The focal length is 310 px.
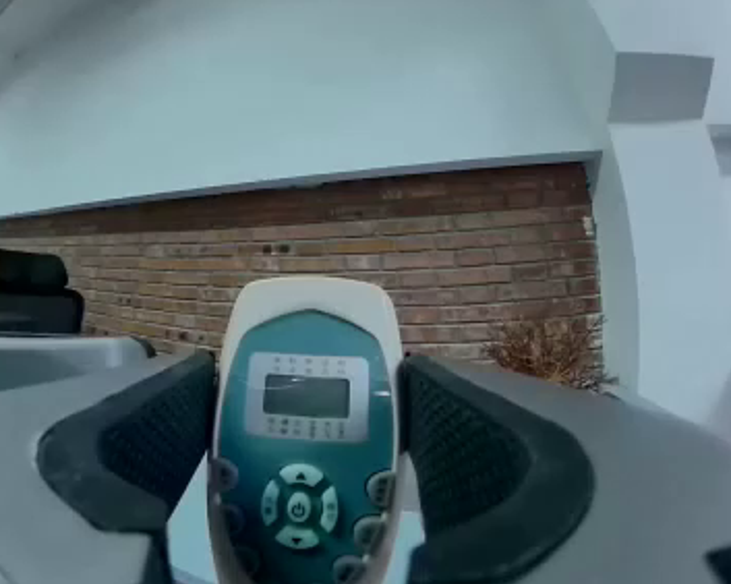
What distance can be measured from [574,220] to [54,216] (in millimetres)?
2636

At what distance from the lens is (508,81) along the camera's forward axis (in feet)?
2.746

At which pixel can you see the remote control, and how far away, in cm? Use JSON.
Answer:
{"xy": [305, 477], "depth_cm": 8.6}

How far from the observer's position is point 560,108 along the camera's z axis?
82.1cm

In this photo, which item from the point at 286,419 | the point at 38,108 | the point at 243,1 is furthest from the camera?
the point at 38,108

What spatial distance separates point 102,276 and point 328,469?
1757mm

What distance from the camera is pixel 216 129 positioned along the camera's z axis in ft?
3.231

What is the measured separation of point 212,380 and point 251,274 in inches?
43.61

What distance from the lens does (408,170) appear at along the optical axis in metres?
0.941

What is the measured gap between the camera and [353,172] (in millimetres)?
941

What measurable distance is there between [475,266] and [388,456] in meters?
0.998

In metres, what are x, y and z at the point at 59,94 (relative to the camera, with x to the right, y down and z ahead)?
(-1.985, -1.172, 1.147)

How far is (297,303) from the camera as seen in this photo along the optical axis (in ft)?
0.320

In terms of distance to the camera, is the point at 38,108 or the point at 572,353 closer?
the point at 572,353

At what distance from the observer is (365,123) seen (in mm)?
908

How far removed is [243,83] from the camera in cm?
96.0

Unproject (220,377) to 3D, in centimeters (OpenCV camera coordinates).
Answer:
(-4.3, 2.8, 9.1)

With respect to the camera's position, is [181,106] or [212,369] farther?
[181,106]
